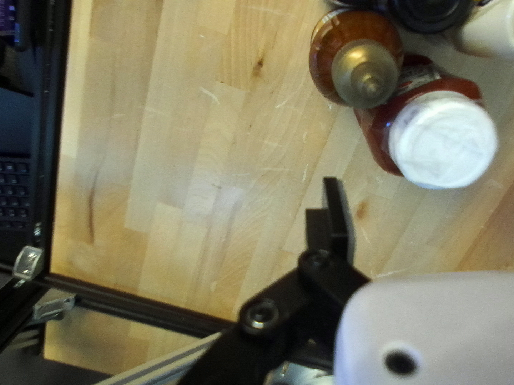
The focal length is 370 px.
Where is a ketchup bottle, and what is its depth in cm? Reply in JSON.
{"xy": [430, 130], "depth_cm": 19.2}
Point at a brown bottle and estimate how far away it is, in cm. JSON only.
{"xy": [356, 47], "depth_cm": 17.9}
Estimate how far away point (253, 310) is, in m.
0.103
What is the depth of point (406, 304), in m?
0.085
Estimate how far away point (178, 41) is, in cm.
32.3
